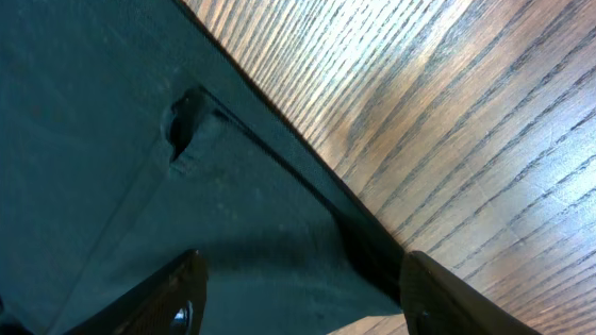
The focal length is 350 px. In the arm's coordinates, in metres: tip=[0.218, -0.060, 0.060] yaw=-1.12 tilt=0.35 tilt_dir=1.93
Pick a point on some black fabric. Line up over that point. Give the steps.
Black fabric: pixel (90, 51)
Going straight down, the gripper lands at: (355, 163)
Gap right in the picture: about -0.151 m
Gap up in the picture: about 0.041 m
Picture right, in the arm's axes = (cos(yaw), sin(yaw)) = (cos(-1.12), sin(-1.12)) = (0.436, -0.900)
Picture up, in the arm's axes = (-sin(yaw), cos(yaw)) = (0.900, 0.436)
Move = gap right * picture right + gap up * picture up = -0.151 * (0.436, -0.900) + 0.041 * (0.900, 0.436) = (-0.029, 0.154) m
Target = tip + move = (0.218, -0.060) + (-0.029, 0.154) = (0.189, 0.094) m
Length of the move = sqrt((-0.029)^2 + 0.154^2) = 0.157 m
Lined up to begin with (within 0.02 m)? 0.157 >= 0.02, so no
